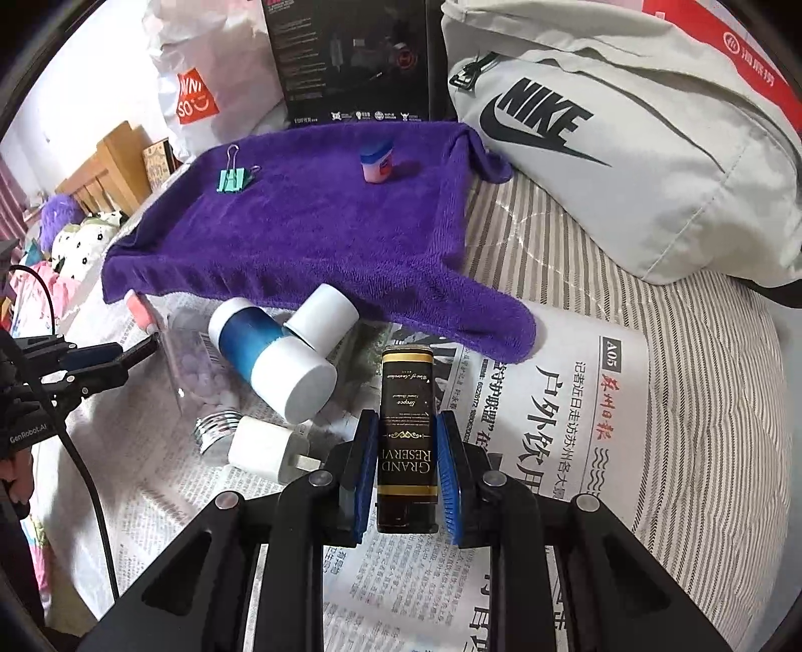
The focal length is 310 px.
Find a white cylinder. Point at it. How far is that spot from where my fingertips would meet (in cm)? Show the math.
Where the fingertips would meet: pixel (410, 426), depth ≈ 12.9 cm
White cylinder: pixel (326, 315), depth ≈ 15.2 cm
Forward = object depth - fingertip depth = 15.2 - 12.9 = 2.3 cm
Right of the fingertips ≈ -4.2 cm
Down from the fingertips ≈ -5.0 cm
Straight-line distance = √(forward² + right² + down²) = √(2.3² + (-4.2)² + (-5.0)²) = 6.9 cm
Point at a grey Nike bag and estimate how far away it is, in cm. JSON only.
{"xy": [626, 150], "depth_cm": 13.2}
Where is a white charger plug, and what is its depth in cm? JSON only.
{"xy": [265, 449], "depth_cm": 11.8}
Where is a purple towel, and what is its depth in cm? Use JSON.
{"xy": [326, 225], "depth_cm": 21.9}
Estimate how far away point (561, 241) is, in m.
0.21
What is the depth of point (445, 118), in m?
0.32
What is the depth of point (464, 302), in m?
0.14
